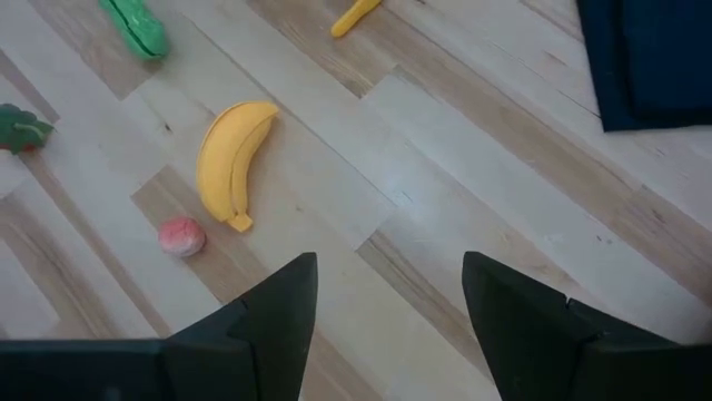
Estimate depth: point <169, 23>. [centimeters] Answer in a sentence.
Seen from the camera, point <169, 23> lies at a depth of 31cm.

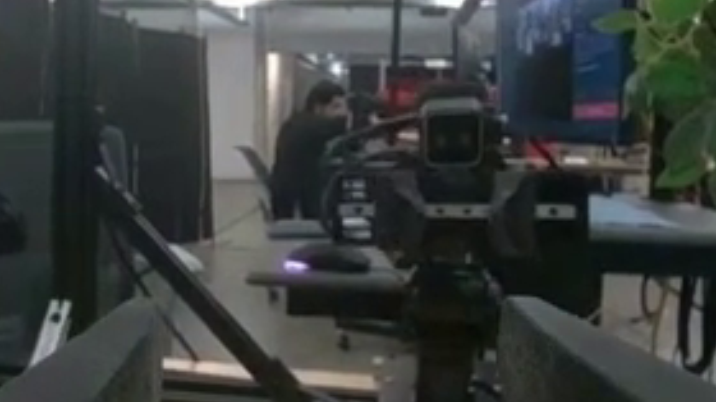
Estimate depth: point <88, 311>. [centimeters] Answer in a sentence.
Seen from the camera, point <88, 311> lies at a depth of 79cm.

